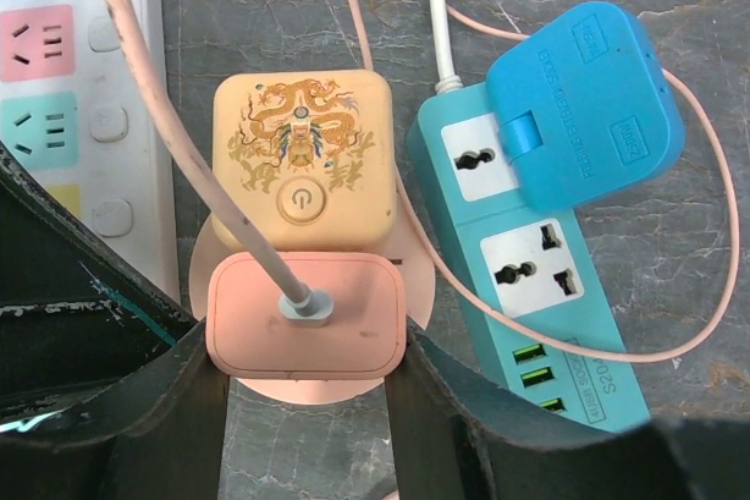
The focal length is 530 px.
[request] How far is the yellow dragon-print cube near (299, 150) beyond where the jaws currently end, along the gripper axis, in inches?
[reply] The yellow dragon-print cube near (299, 150) is 2 in ahead.
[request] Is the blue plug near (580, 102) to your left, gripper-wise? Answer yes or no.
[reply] no
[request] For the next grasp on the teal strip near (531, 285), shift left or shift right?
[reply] That's right.
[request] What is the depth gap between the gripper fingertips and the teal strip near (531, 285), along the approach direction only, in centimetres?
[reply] 4 cm ahead.
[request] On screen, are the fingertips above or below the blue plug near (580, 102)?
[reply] In the picture, the fingertips are below the blue plug near (580, 102).
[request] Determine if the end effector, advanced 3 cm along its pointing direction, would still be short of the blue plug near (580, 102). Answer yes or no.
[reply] yes
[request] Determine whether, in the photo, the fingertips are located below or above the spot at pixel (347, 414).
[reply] The fingertips appear above the spot at pixel (347, 414) in the photo.
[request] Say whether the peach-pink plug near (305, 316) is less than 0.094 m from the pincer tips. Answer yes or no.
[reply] yes
